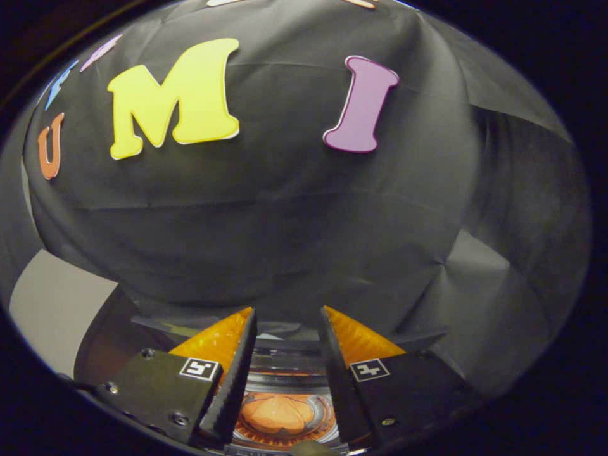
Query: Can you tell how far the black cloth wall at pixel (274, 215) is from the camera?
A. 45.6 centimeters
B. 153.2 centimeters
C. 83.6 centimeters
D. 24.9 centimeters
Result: A
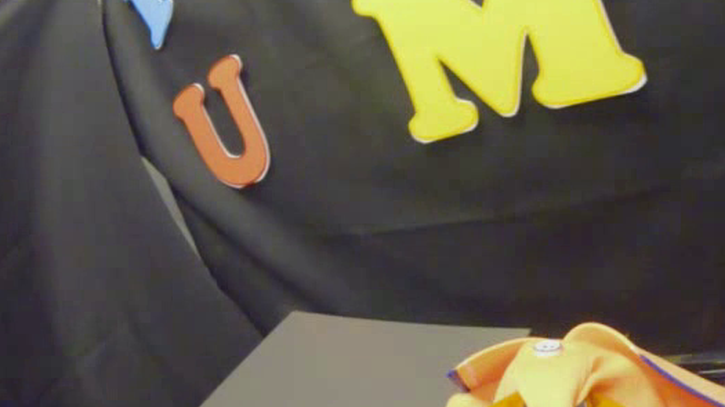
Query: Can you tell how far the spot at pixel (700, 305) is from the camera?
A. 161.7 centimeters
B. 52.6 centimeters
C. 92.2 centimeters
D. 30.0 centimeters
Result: B
